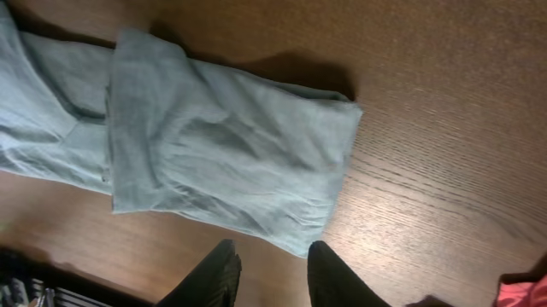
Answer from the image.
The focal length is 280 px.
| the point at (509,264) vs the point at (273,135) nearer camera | the point at (273,135) |
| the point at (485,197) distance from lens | 24.1 cm |
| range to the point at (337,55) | 21.2 cm |
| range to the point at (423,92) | 21.2 cm |
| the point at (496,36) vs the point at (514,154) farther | the point at (514,154) |
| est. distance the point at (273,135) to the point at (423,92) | 12.1 cm |
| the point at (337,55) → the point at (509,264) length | 26.5 cm |
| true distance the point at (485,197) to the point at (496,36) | 13.5 cm |
